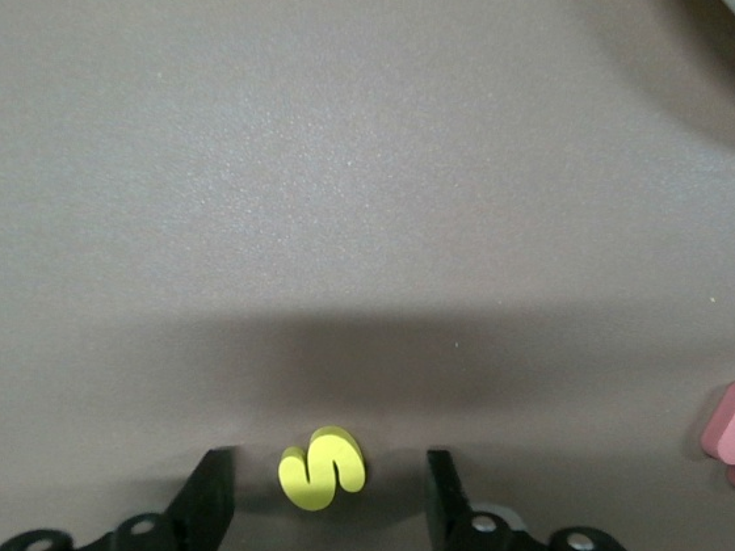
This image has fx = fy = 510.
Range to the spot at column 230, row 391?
roughly 0.154 m

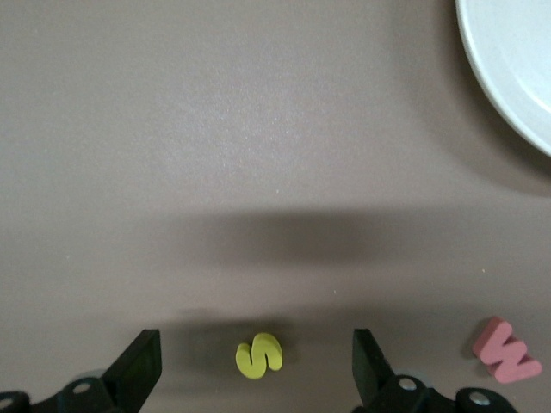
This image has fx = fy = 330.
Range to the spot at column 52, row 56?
roughly 0.176 m

